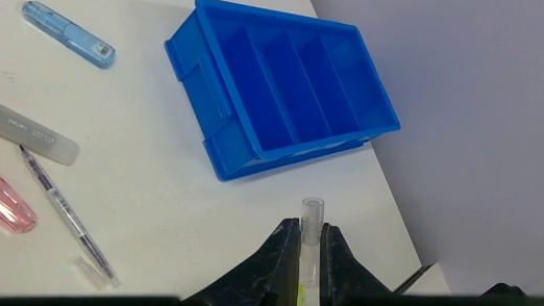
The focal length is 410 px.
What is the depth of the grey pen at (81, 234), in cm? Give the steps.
Real span ≈ 14.5 cm
Edge pixels: (20, 146), (117, 285)
Apparent span = √((117 − 20)² + (285 − 146)²) = 169 px
Depth = focal length × real span / apparent span = 410 × 14.5 / 169 = 35.2 cm
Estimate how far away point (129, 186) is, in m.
0.407
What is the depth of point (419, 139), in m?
0.766
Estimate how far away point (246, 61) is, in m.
0.538
